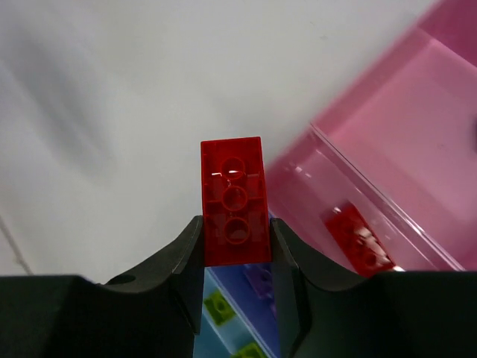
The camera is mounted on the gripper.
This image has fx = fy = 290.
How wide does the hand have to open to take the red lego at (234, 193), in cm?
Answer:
3.0 centimeters
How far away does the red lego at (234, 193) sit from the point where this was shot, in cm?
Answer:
14.3 centimeters
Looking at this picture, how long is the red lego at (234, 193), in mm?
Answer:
62 millimeters
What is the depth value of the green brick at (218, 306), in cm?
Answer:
29.9 centimeters
